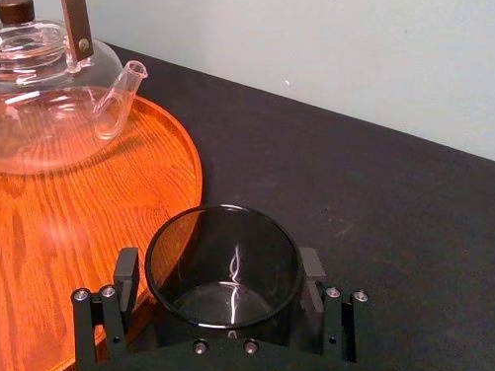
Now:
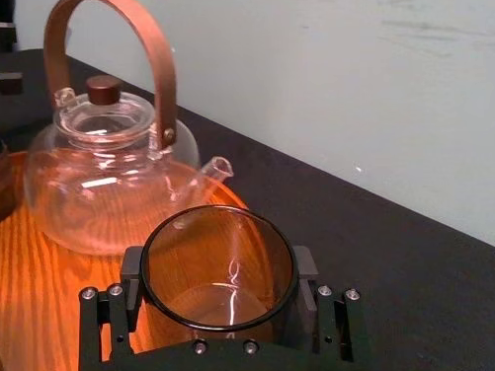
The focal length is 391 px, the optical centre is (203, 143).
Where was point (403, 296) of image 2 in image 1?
[321, 178]
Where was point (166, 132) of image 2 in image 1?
[80, 43]
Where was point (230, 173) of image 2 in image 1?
[145, 73]
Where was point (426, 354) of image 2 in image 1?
[337, 219]
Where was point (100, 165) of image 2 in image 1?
[20, 81]
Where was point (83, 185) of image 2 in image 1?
[6, 102]
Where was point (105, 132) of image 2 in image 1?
[21, 49]
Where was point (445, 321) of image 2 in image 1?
[356, 193]
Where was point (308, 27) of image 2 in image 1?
out of view
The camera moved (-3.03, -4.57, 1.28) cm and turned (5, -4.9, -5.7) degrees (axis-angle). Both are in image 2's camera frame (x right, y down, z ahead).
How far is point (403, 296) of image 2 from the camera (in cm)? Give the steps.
Same point in image 1: (321, 178)
Lens distortion: small
Without the rotation = (321, 178) rotated by (-5, 4.9, 5.7) degrees = (354, 228)
Shift in y = 228 - 296 = -68 px
Pixels from centre = 228 - 143 = 85 px
Depth = (focal length * move down - pixels from centre * move ahead) / shift = (391 * (-4.57) - 85 * 1.28) / (-68) = (-1786.87 - 108.8) / (-68) = -1895.67 / (-68) = 27.9 cm
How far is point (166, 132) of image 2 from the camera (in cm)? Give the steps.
Same point in image 1: (80, 43)
Lens distortion: small
Without the rotation = (80, 43) rotated by (-5, 4.9, 5.7) degrees = (126, 71)
Shift in y = 71 - 132 = -61 px
Pixels from centre = 71 - 143 = -72 px
Depth = (focal length * move down - pixels from centre * move ahead) / shift = (391 * (-4.57) - (-72) * 1.28) / (-61) = (-1786.87 - (-92.16)) / (-61) = -1694.71 / (-61) = 27.8 cm
